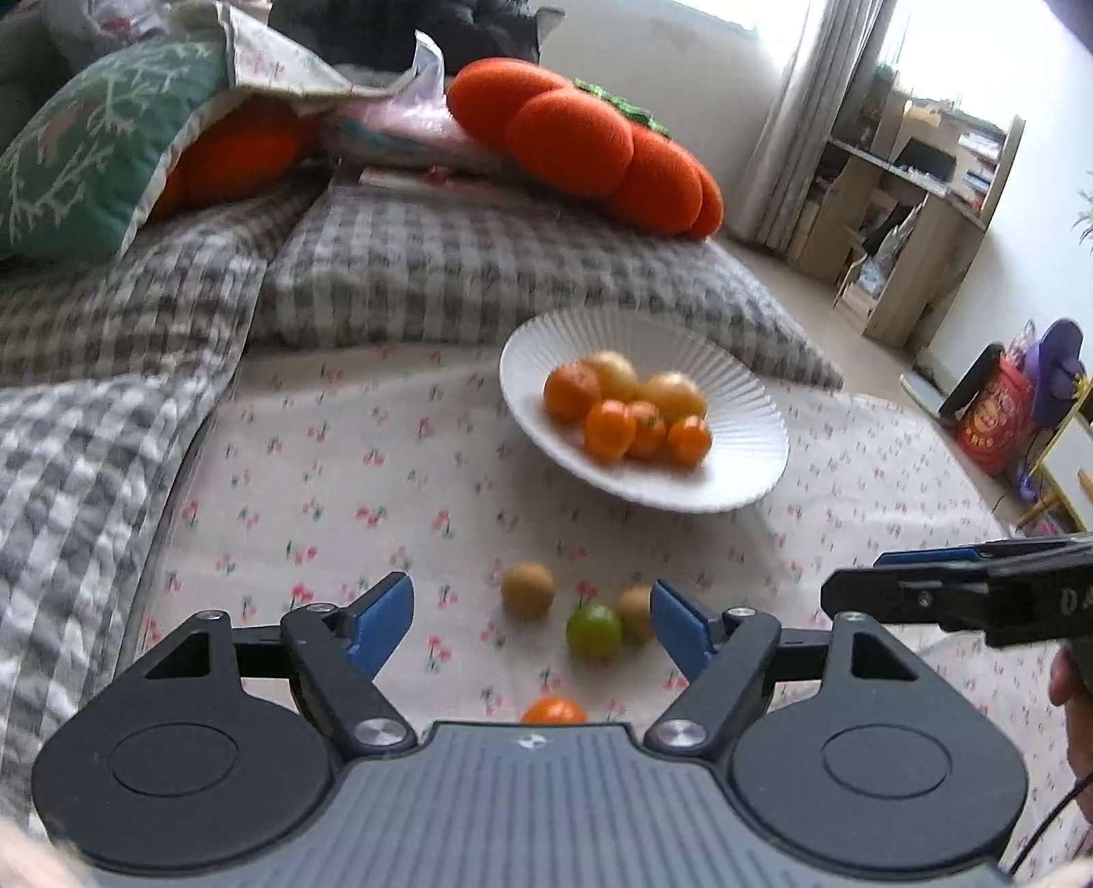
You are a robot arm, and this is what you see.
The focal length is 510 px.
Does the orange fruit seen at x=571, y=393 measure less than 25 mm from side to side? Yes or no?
No.
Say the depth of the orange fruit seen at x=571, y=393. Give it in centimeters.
Roughly 31.4 cm.
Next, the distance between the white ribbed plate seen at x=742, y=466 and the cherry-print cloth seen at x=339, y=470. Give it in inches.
I get 10.3 in.
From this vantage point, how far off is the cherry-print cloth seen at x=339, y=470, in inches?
11.7 in from the camera.
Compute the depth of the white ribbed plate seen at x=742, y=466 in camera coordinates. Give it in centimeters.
It's 32.4 cm away.
